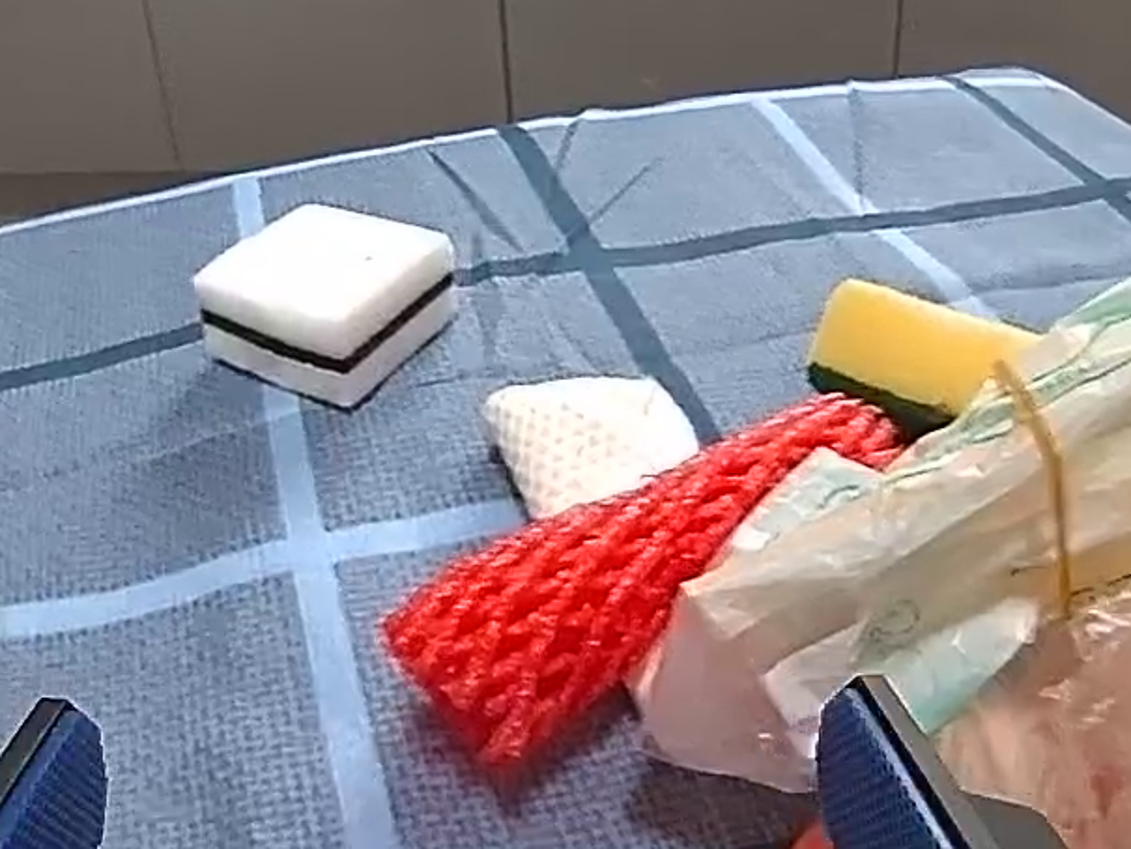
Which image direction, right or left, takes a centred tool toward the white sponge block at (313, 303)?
Left.

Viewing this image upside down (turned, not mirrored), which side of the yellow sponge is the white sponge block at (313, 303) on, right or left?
Right.

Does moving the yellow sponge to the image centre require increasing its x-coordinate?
No.

